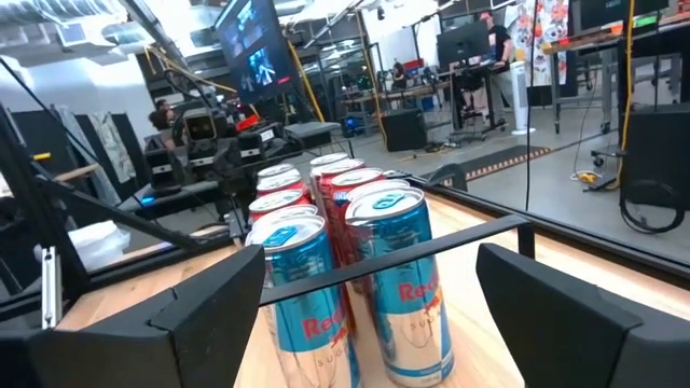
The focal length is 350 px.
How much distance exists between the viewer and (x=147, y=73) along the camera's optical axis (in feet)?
16.695

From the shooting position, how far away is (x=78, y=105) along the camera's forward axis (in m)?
4.809

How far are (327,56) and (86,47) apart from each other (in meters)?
3.339

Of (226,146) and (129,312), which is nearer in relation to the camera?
(129,312)

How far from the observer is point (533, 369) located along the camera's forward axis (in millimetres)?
81

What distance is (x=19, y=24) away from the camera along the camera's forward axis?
428.4 centimetres

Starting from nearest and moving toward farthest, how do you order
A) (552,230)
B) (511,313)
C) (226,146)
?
(511,313)
(552,230)
(226,146)

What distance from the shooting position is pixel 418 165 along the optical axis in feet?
12.955

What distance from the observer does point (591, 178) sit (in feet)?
8.366

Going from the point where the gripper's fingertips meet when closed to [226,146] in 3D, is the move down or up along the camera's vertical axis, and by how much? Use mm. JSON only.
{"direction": "up", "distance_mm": 100}

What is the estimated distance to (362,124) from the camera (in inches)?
217.43

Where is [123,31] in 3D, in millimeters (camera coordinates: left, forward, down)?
(3066, 4824, -2308)

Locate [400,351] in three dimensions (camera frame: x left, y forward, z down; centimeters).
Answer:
(-4.0, 23.7, 10.6)

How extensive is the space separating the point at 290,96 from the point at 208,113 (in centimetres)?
93.2

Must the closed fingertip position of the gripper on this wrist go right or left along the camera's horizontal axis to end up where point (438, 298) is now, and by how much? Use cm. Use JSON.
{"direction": "right", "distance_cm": 5.4}

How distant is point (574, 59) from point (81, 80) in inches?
247.26

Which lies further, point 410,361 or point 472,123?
point 472,123

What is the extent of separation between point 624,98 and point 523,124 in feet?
5.704

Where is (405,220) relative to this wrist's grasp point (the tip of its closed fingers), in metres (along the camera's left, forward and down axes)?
(-0.029, 0.107, -0.004)

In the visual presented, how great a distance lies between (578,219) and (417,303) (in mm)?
2326

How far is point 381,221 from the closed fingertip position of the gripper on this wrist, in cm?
10.7

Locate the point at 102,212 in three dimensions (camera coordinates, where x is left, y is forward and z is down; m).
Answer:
(0.462, 0.665, 0.031)

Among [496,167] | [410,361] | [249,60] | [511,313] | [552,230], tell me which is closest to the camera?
[511,313]

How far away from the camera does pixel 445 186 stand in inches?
28.53

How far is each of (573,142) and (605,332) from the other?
164.75 inches

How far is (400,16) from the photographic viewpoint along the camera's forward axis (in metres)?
5.248
